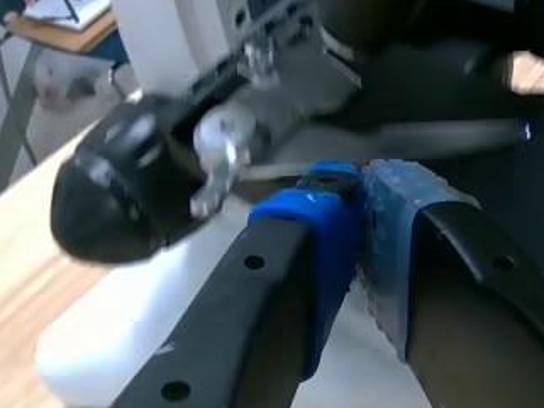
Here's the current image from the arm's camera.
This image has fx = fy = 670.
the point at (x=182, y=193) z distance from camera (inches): 9.0
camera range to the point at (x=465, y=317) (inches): 3.6
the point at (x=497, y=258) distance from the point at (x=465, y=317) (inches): 0.4
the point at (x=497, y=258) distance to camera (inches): 3.6
